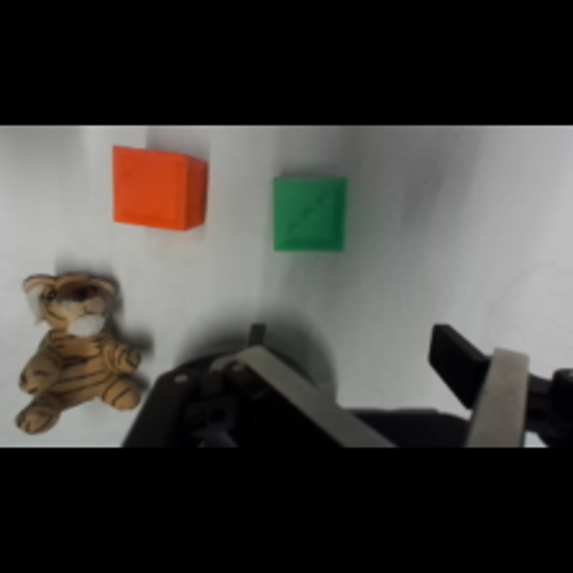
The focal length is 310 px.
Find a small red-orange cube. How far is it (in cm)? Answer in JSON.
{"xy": [159, 188], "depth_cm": 22.1}
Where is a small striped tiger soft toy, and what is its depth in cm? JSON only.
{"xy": [75, 351], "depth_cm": 26.9}
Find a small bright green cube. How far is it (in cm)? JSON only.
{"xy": [310, 213], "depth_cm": 22.1}
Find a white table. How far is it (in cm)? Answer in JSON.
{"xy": [436, 180], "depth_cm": 26.2}
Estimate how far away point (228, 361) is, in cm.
10.9
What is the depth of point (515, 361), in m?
0.106
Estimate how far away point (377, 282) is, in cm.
28.5
